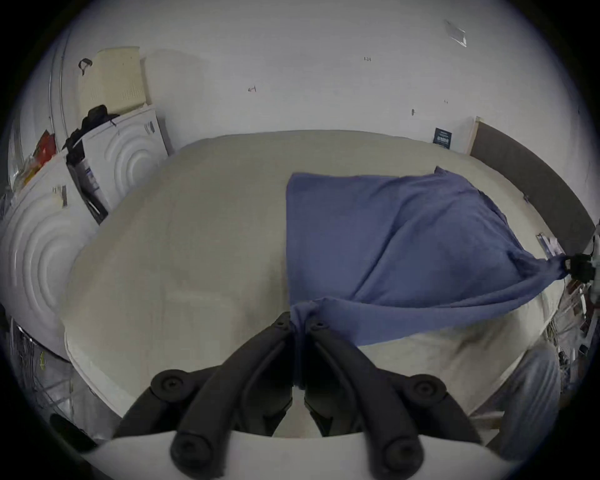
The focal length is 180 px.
Looking at this photo, what's the depth of point <352, 387>? Round it.
about 2 in

Straight-line distance, point <275, 296> to point <205, 204>? Round it.
about 10 in

Quick one: depth of point <205, 204>? Round it.
about 14 in

Range to point <428, 161>? Round it.
about 22 in

Range to point <275, 296>? Round it.
about 8 in

If you measured from the camera, would point <290, 292> or point <251, 207> be closer?
point <290, 292>

How far is it from point <428, 161> over to point <290, 292>? Round it.
about 29 in

Point <184, 167> from point <251, 207>, distance? Round it.
about 18 in

